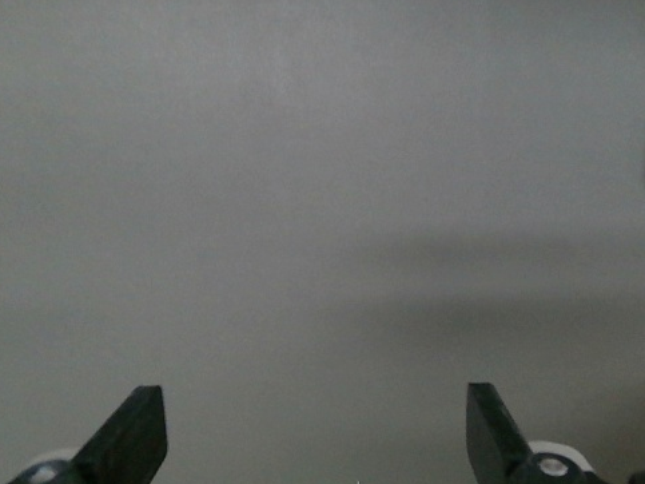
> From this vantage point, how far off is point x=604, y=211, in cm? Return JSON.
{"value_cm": 53.6}
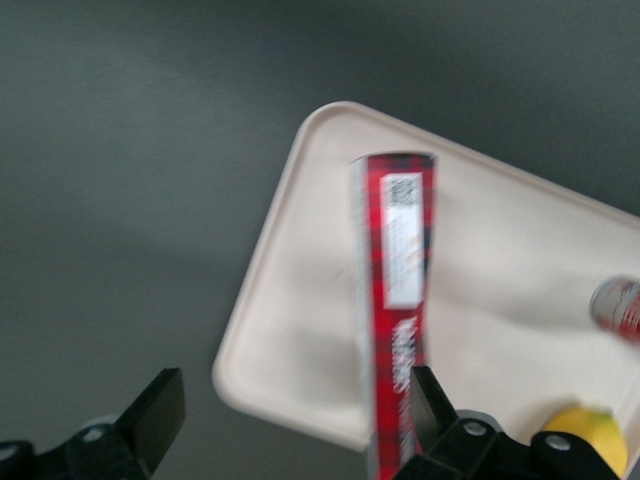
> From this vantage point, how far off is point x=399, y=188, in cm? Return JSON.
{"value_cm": 19.1}
